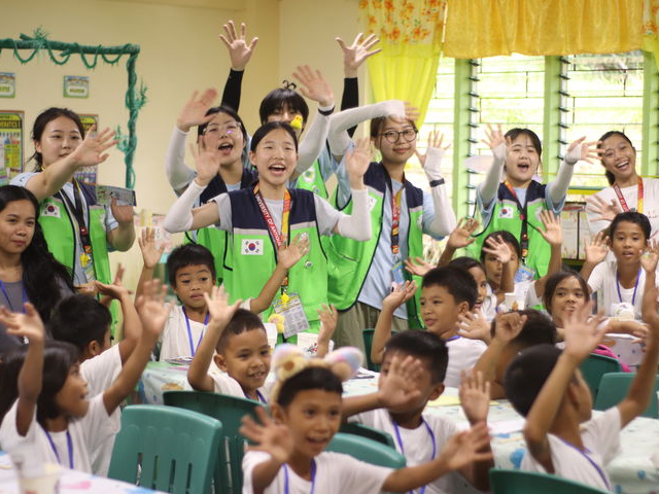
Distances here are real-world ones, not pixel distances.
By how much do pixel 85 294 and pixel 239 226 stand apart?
85cm

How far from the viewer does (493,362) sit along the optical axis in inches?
127

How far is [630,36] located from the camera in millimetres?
7432

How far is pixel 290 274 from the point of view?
444 cm

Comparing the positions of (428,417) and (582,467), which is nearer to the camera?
(582,467)

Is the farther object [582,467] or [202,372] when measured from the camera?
[202,372]

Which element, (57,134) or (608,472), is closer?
(608,472)

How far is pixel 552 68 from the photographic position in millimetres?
8024

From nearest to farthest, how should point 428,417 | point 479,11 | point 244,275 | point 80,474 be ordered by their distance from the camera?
point 80,474 → point 428,417 → point 244,275 → point 479,11

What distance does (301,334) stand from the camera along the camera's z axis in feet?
13.7

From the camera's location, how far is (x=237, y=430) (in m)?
2.87

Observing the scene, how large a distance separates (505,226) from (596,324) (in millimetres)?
3477

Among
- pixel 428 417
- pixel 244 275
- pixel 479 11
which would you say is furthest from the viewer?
pixel 479 11

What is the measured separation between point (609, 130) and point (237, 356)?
5.40 meters

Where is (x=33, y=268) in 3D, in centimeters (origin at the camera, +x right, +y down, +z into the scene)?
(-122, 9, 397)

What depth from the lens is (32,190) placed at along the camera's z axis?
429cm

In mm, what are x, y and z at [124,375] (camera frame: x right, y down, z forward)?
(-601, 375, 2834)

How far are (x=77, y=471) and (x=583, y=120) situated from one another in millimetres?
6429

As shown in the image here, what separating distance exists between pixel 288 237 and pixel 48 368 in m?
1.93

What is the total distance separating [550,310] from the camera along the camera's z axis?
4.56 m

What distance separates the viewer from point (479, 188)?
5.90 meters

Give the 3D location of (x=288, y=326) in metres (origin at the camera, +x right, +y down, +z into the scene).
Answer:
(-0.18, 0.36, 4.34)

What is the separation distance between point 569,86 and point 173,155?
4334 millimetres
